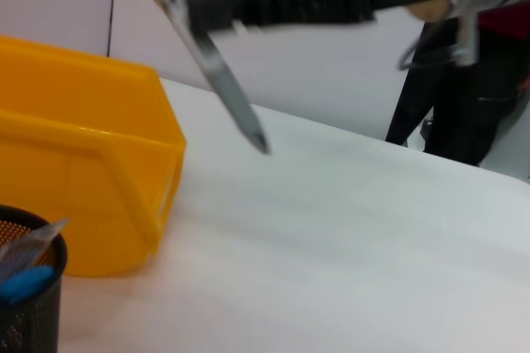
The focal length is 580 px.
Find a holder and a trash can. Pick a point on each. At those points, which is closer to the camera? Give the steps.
Holder: pixel (21, 344), depth ≈ 26.5 cm
Trash can: pixel (74, 171), depth ≈ 36.8 cm
Comparison: 26.5 < 36.8
Answer: holder
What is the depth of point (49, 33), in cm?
79.6
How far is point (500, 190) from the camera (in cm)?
72.1
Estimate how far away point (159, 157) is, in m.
0.499
